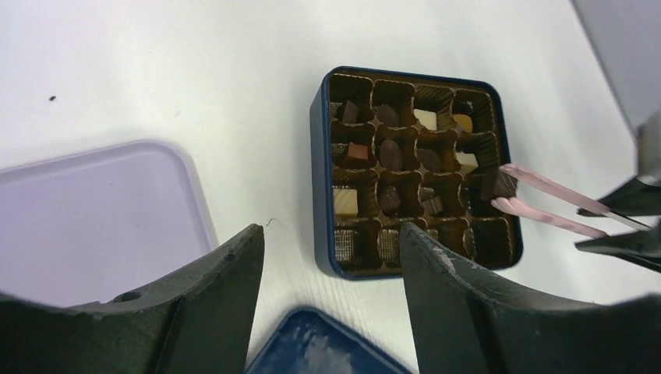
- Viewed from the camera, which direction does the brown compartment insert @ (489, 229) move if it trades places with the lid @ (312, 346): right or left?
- left
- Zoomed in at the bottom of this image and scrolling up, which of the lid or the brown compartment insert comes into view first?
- the lid
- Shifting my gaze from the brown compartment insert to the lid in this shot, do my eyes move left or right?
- left
